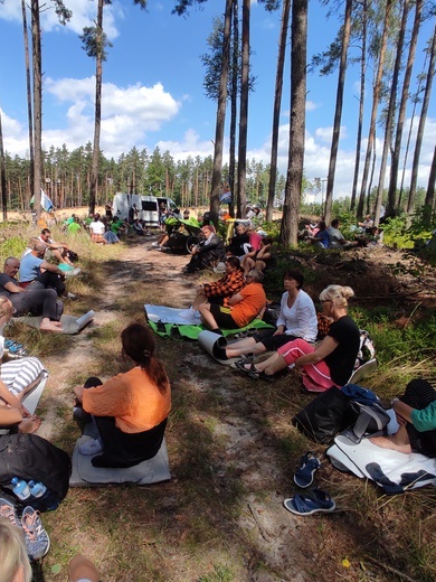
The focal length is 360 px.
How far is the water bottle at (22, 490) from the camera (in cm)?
232.4
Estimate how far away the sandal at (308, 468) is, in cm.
263.9
